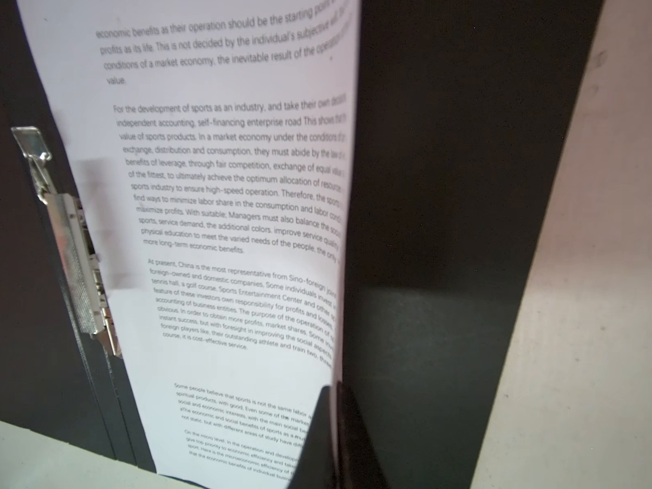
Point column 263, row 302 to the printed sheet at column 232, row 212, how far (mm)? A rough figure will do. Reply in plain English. Going straight from point column 263, row 302 to the printed sheet at column 232, row 212 covers 47 mm.
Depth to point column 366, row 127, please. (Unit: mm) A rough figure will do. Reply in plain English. The camera sees point column 366, row 127 at a depth of 109 mm.
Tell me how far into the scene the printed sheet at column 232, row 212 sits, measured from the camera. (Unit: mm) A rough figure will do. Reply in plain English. The camera is separated from the printed sheet at column 232, row 212 by 134 mm.
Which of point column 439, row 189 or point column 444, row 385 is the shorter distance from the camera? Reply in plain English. Of point column 444, row 385 and point column 439, row 189, the one nearer the lens is point column 439, row 189.
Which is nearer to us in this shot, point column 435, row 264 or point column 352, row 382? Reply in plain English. Out of point column 435, row 264 and point column 352, row 382, closest to the camera is point column 435, row 264.
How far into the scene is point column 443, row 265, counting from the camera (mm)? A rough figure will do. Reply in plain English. The distance between the lens and point column 443, row 265 is 118 mm.
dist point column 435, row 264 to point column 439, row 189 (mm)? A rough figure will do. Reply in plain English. Point column 435, row 264 and point column 439, row 189 are 31 mm apart.
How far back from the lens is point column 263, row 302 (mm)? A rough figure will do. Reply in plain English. Along the camera's viewing axis, point column 263, row 302 is 146 mm out.
